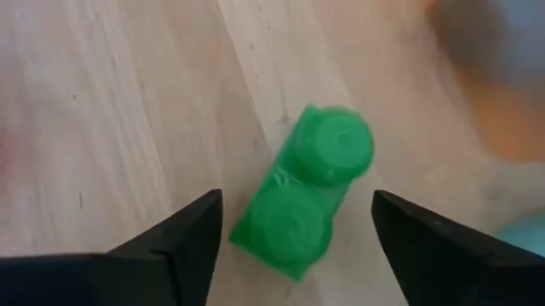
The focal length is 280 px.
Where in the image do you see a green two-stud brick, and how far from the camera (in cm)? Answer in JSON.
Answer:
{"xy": [303, 191], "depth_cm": 8.8}

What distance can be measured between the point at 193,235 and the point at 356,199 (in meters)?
0.082

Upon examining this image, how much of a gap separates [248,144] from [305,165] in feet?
0.142

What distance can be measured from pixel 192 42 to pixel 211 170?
0.064m

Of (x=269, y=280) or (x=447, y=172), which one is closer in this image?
(x=269, y=280)

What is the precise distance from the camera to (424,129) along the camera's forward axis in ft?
0.465

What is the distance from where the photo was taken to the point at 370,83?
143mm

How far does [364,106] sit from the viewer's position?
5.52 inches

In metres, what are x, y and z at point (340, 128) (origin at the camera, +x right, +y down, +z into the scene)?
(0.022, -0.009, 0.092)

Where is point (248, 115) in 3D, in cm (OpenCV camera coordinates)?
(-1.2, -1.9, 13.2)

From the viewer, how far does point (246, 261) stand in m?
0.119

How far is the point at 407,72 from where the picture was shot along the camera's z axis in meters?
0.147

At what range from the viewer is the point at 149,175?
12.1cm

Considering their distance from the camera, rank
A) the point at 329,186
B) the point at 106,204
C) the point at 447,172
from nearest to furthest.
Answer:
the point at 329,186 → the point at 106,204 → the point at 447,172

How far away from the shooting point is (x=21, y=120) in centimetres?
11.9

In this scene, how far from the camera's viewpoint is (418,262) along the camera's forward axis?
79 mm

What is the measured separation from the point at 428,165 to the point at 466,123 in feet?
0.105

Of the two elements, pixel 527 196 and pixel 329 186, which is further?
pixel 527 196
